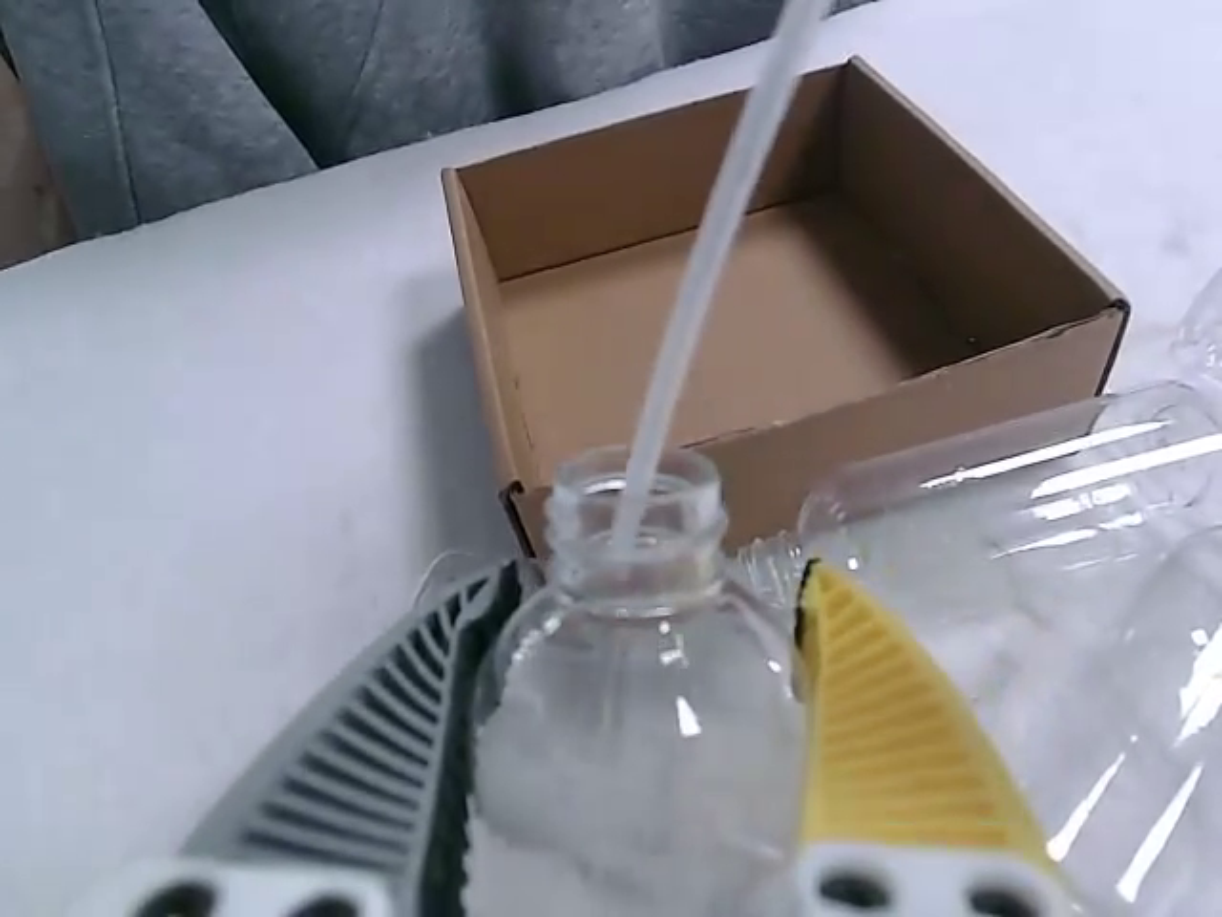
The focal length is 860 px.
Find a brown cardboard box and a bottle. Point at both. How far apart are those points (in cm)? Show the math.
Brown cardboard box: pixel (902, 306), depth ≈ 30.8 cm
Bottle: pixel (638, 721), depth ≈ 10.3 cm
Gap in the image plane ≈ 13.2 cm
Depth gap = 30.8 - 10.3 = 20.5 cm
Distance = √(gap in the image plane² + depth gap²) = √(13.2² + 20.5²) = 24.4 cm
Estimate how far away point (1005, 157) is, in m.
0.384
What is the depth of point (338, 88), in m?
0.433
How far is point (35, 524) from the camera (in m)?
0.319
